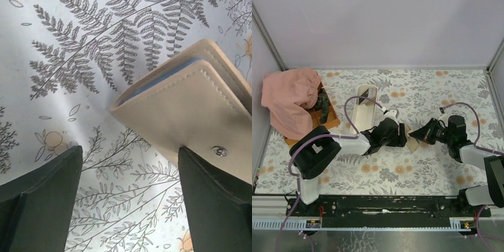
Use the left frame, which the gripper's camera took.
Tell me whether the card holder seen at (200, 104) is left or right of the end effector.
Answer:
right
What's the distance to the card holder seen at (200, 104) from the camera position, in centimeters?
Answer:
11.4
